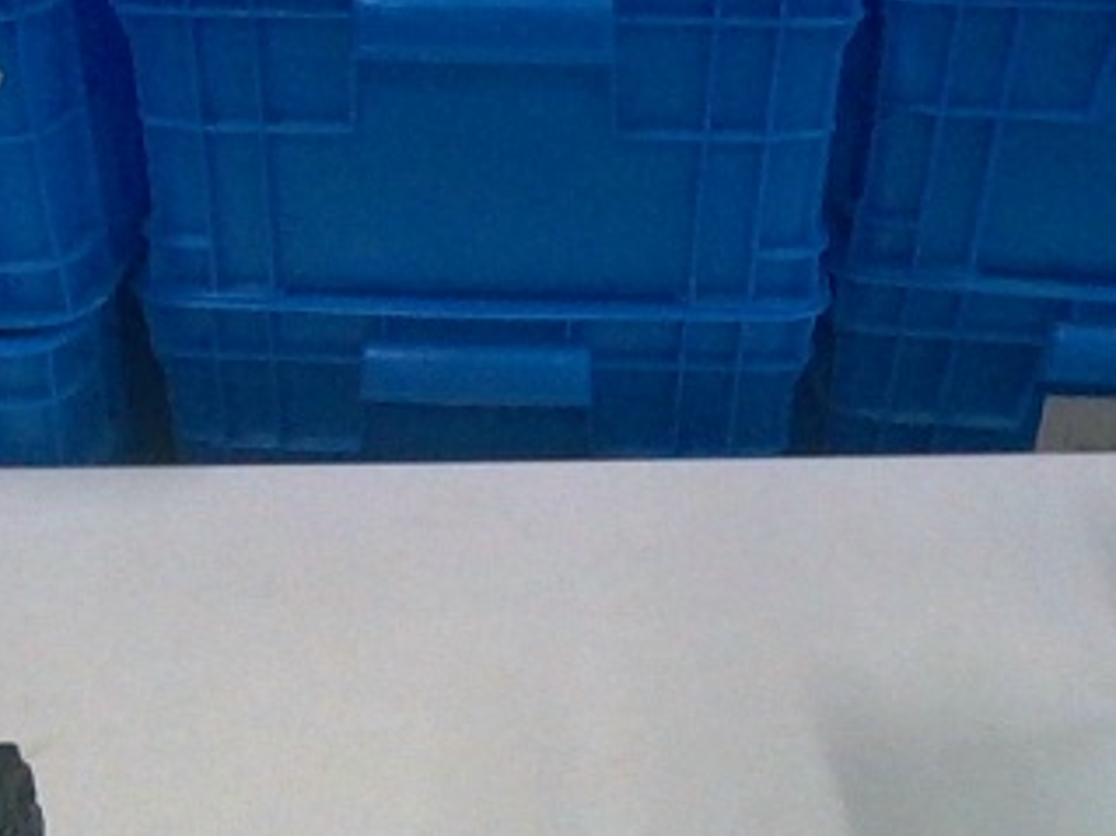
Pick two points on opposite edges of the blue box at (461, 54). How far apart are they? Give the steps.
Real size ≈ 28.9 cm
Edge pixels: (134, 54), (841, 54)
Apparent size = 841 − 134 = 707 px
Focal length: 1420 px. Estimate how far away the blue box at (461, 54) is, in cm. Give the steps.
Depth = focal length × real size ÷ apparent size = 1420 × 28.9 ÷ 707 = 58.0 cm
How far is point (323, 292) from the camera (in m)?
0.636
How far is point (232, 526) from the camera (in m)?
0.571
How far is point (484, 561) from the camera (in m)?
0.551
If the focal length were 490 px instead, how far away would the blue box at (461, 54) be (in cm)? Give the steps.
Depth = focal length × real size ÷ apparent size = 490 × 28.9 ÷ 707 = 20.0 cm
